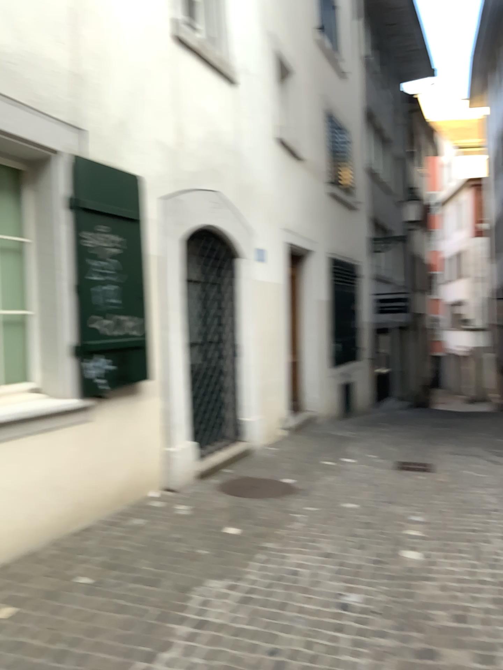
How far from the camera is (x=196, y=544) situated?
357 cm

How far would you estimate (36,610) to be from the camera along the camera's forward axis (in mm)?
2725

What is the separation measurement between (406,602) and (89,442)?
2356 mm

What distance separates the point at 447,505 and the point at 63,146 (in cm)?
386

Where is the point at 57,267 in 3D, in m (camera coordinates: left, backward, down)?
(1.32, -3.84, -0.42)

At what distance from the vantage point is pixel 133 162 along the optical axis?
4504 millimetres

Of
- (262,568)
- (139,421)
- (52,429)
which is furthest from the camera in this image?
(139,421)

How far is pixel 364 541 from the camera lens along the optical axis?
3.60m

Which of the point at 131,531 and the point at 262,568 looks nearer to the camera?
the point at 262,568

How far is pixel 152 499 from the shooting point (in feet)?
14.8

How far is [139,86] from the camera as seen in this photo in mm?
4582

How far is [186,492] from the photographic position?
15.7 ft

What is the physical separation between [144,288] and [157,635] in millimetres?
2910

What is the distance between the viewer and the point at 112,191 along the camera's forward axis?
4.17 m

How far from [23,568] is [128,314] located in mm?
1931

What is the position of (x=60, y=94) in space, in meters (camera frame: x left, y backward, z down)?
(1.28, -3.78, -1.58)

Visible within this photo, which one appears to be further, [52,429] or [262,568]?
[52,429]

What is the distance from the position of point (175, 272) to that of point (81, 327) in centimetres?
127

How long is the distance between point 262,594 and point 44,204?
2822mm

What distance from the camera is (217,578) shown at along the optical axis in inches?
121

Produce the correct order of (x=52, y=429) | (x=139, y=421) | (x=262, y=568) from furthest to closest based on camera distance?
(x=139, y=421) → (x=52, y=429) → (x=262, y=568)

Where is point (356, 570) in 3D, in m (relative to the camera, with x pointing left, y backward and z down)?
(-0.60, -3.16, 1.37)

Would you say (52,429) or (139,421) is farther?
(139,421)
